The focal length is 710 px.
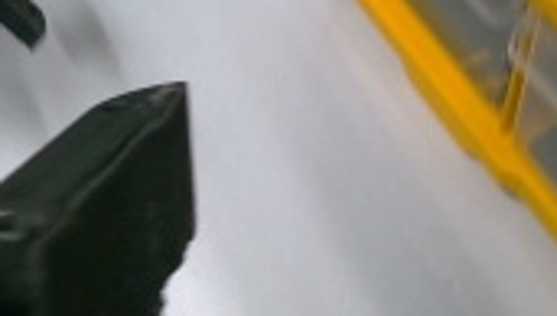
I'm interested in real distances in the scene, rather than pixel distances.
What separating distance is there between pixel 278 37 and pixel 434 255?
0.460 ft

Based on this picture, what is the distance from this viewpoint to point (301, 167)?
1.071 ft

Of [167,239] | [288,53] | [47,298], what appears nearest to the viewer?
[47,298]

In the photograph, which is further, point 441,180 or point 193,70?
point 193,70

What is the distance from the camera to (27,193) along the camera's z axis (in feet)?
0.240

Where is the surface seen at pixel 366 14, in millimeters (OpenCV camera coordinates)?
(44, -72, 350)

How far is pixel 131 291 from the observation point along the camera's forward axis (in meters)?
0.083

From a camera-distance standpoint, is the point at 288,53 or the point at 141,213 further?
the point at 288,53

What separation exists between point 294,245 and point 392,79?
96 millimetres

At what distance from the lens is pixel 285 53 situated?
36.1 centimetres

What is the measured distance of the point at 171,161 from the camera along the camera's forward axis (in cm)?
9.0

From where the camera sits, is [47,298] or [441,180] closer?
[47,298]

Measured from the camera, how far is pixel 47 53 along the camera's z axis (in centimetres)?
37.8

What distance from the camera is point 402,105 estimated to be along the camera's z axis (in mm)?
336

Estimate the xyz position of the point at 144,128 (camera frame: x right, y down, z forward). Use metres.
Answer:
(-0.015, -0.004, 0.085)

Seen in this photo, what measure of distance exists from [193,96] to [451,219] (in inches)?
5.42

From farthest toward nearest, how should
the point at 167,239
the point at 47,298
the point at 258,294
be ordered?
the point at 258,294 > the point at 167,239 > the point at 47,298

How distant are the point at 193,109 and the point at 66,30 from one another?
0.285ft

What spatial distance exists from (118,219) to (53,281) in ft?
0.039

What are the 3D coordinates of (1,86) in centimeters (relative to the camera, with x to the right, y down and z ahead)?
(-13.2, -3.6, 37.0)

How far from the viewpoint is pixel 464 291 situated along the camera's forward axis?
28.9 cm

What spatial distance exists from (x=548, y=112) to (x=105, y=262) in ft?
0.724

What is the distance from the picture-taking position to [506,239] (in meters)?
0.297
